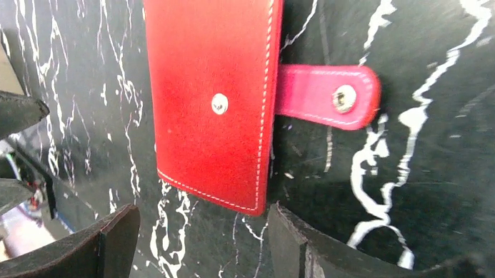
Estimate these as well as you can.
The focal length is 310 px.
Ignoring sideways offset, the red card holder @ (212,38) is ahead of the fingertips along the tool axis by 4.6 centimetres.
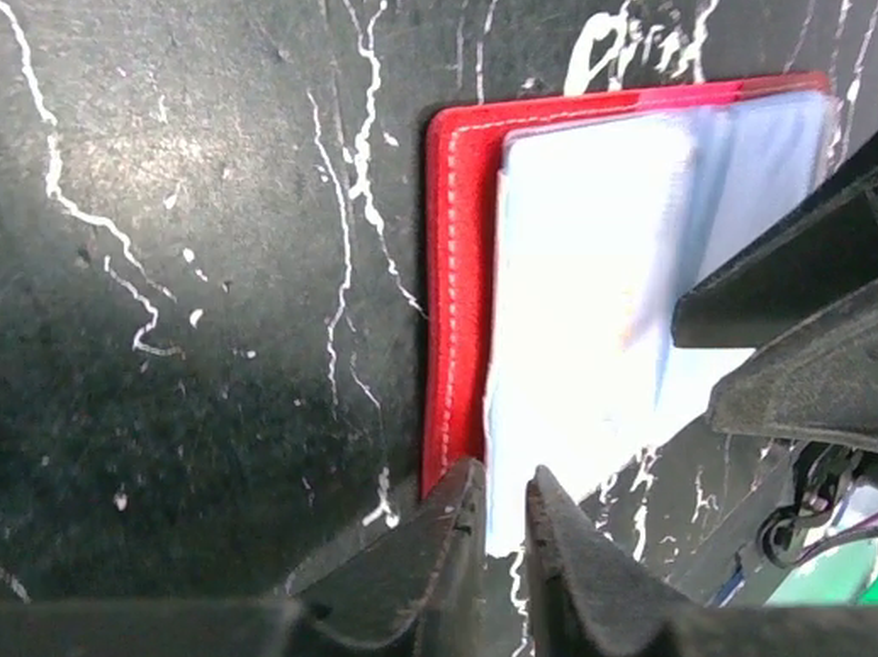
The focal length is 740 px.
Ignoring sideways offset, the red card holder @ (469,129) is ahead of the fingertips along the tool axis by 3.2 centimetres.
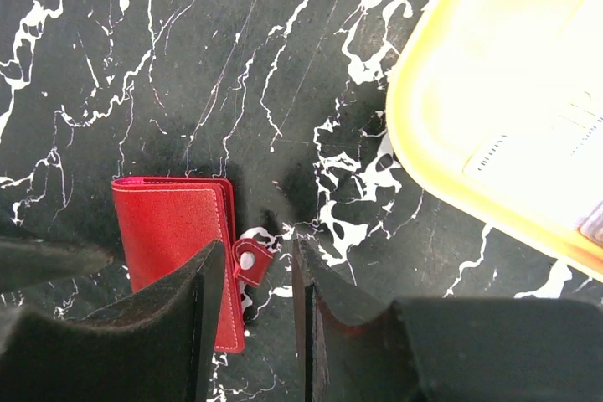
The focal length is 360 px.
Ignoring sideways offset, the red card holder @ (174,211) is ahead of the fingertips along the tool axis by 4.5 centimetres.
